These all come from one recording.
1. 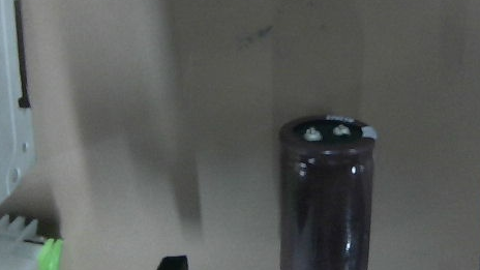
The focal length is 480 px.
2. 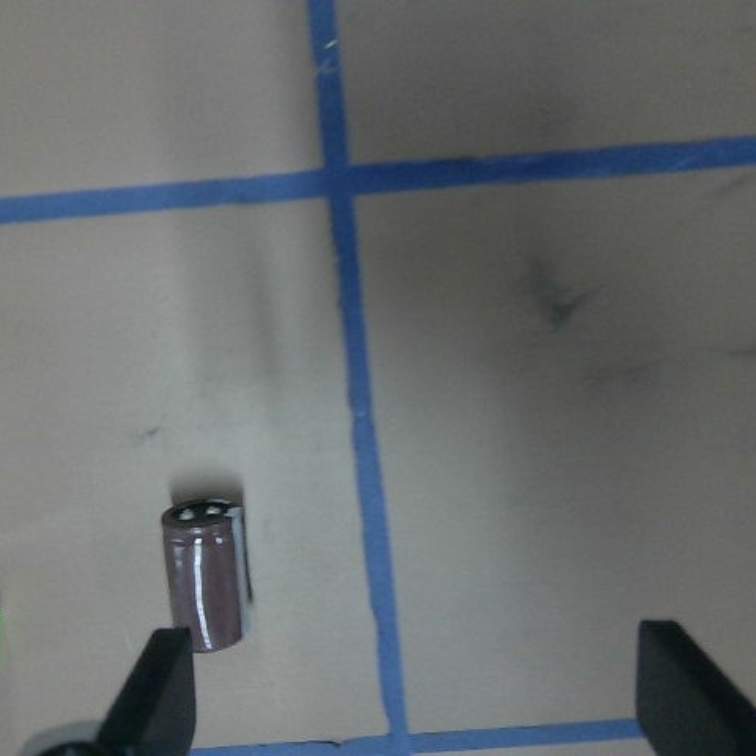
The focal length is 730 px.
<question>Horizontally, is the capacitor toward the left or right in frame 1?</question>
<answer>right</answer>
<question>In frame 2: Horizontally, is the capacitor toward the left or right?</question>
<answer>left</answer>
